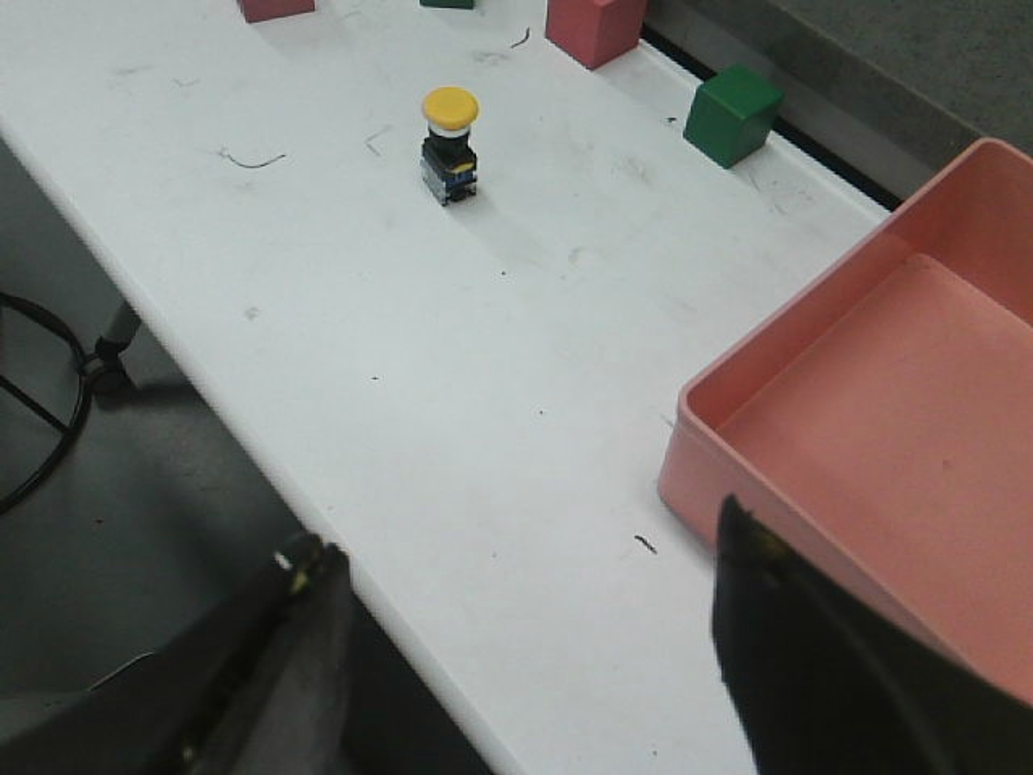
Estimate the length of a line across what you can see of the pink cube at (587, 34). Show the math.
Real span ≈ 7.9 cm
Edge pixels: (546, 34), (638, 34)
Apparent span = 638 - 546 = 92 px
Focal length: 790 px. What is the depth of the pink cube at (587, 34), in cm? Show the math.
Depth = focal length · real span / apparent span = 790 · 7.9 / 92 = 67.8 cm
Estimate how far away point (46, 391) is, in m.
1.37
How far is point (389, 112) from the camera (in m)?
0.63
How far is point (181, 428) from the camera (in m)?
1.34
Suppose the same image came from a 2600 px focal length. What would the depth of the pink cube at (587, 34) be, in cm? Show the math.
Depth = focal length · real span / apparent span = 2600 · 7.9 / 92 = 223.3 cm
